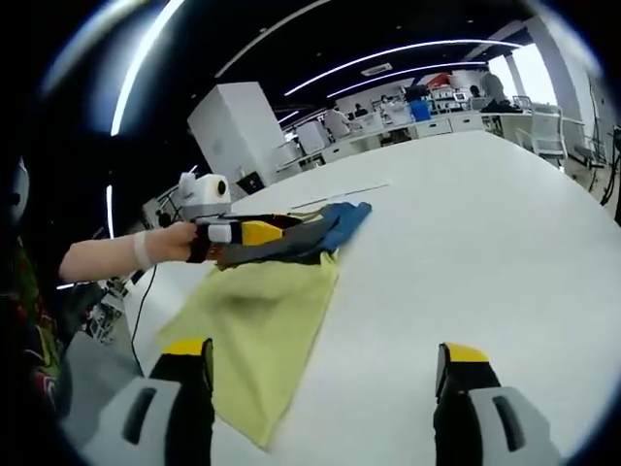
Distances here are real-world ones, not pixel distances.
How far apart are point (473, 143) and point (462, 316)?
2.264ft

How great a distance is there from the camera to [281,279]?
0.913 feet

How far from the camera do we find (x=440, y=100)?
12.554 ft

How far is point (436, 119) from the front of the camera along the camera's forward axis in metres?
1.60

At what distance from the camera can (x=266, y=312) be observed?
230 mm

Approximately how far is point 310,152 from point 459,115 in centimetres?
187.0

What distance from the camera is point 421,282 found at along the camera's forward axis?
0.580 ft

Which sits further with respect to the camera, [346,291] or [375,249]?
[375,249]

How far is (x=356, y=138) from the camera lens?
6.932ft

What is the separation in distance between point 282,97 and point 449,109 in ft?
14.87

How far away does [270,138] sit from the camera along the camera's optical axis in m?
2.82

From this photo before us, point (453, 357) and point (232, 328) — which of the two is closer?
point (453, 357)

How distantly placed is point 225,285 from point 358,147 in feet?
8.10

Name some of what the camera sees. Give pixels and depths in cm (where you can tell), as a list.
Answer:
- yellow-green template [258,335]: 19.9 cm
- garment [310,233]
- white table [465,242]: 18.9 cm

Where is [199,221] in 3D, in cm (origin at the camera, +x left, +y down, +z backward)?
(16.8, -3.3, -24.3)

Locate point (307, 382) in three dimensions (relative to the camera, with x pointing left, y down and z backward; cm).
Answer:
(1.2, 10.9, -13.7)

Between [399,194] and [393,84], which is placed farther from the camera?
[393,84]

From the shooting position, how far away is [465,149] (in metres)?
0.47
